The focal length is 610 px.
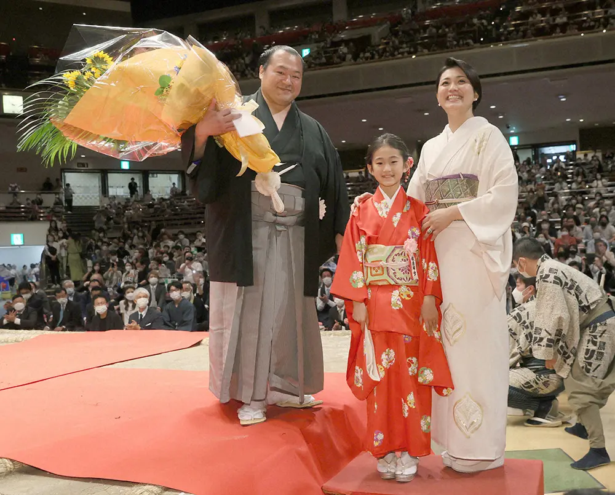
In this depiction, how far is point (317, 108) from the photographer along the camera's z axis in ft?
42.5

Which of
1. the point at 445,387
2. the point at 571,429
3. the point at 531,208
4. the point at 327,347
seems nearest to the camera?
the point at 445,387

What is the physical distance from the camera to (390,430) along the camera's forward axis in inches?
72.3

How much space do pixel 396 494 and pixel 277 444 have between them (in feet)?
1.31

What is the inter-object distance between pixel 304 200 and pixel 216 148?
372 millimetres

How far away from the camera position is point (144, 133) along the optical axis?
207cm

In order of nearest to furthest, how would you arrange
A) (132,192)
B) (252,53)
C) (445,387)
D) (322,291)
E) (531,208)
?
1. (445,387)
2. (322,291)
3. (531,208)
4. (252,53)
5. (132,192)

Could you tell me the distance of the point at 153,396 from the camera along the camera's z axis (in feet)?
8.27

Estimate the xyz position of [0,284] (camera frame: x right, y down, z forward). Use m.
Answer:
(-5.66, 0.68, 11.15)

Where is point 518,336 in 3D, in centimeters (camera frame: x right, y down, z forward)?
(122, 51, 350)

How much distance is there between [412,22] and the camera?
39.4 ft

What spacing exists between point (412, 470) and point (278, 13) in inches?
605

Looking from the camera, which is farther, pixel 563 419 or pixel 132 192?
pixel 132 192

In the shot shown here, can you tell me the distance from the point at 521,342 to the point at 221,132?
2.30m

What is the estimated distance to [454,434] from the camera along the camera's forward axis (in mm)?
1845

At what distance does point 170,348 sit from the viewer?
3.75 meters

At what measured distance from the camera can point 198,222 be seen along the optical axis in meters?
13.1

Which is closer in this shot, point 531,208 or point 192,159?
point 192,159

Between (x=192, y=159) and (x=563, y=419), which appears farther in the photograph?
(x=563, y=419)

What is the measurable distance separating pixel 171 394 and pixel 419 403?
1135 millimetres

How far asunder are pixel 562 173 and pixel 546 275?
9.21m

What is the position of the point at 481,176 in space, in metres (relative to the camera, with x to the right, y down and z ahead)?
(0.55, -0.23, 1.93)

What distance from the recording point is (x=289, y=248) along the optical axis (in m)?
2.22
